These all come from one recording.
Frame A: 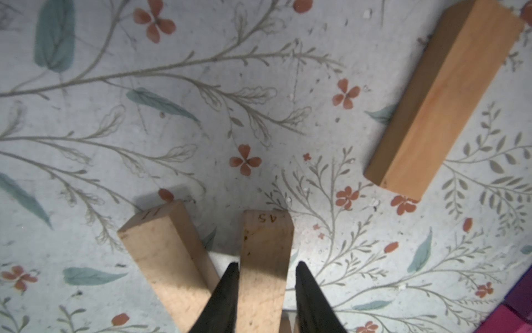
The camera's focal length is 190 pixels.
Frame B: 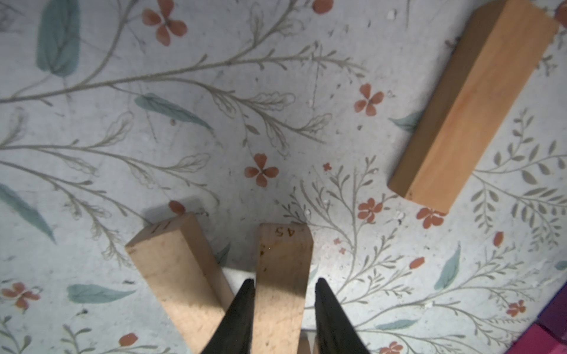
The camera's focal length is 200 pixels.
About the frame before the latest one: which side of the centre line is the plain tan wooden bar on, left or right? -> right
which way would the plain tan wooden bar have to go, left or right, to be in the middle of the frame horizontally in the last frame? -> left
